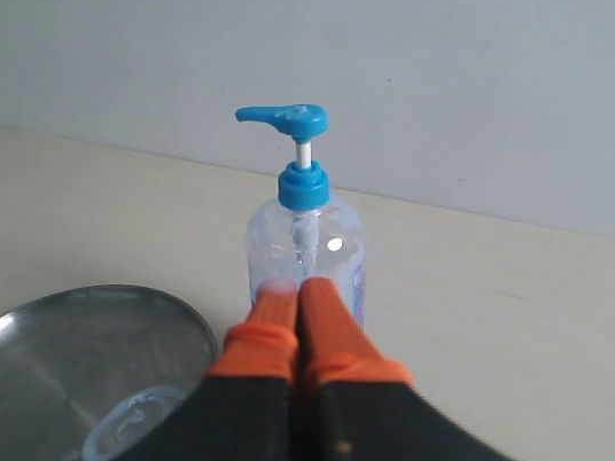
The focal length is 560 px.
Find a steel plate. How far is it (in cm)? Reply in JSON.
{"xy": [53, 360], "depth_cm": 50.8}
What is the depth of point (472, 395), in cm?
44.8
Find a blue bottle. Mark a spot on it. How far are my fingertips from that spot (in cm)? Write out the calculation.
Where the fingertips would meet: at (298, 322), depth: about 12.0 cm
Blue bottle: at (321, 239), depth: about 36.0 cm
Forward = object depth - fingertip depth = 36.0 - 12.0 = 24.0 cm
Right of the fingertips: about 1.8 cm
Down from the fingertips: about 1.4 cm
Total distance = sqrt(forward^2 + right^2 + down^2) = sqrt(24.0^2 + 1.8^2 + 1.4^2) = 24.1 cm
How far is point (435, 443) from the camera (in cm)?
6.4
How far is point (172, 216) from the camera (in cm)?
69.7
